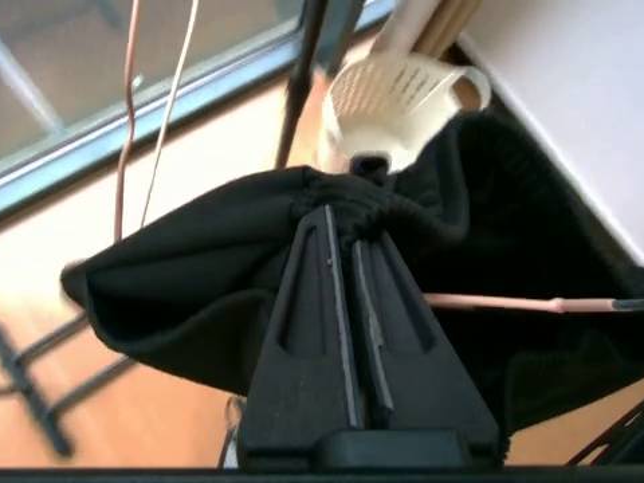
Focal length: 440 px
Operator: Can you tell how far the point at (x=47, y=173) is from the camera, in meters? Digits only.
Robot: 1.197
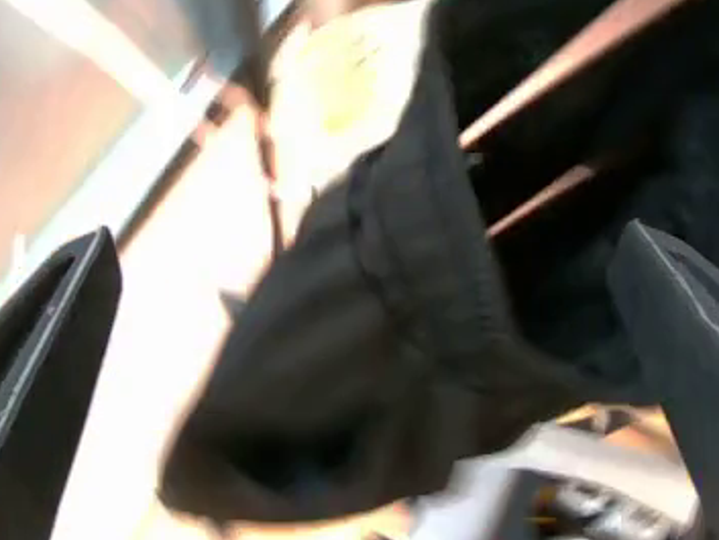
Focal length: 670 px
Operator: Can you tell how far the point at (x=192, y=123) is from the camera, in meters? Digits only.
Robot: 1.592
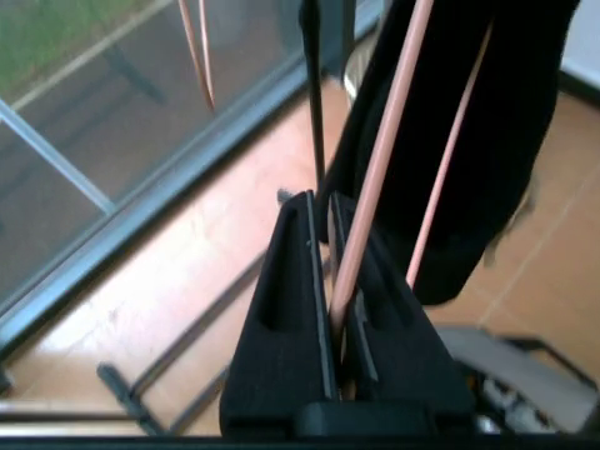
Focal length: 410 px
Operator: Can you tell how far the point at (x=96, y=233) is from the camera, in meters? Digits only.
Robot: 1.285
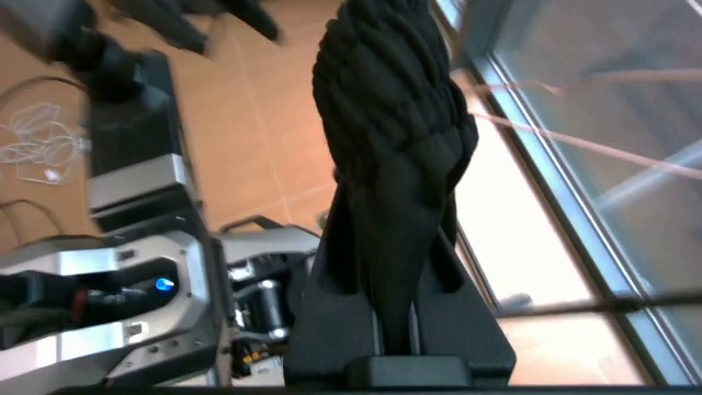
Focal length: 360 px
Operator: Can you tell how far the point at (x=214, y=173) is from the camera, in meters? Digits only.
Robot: 1.447
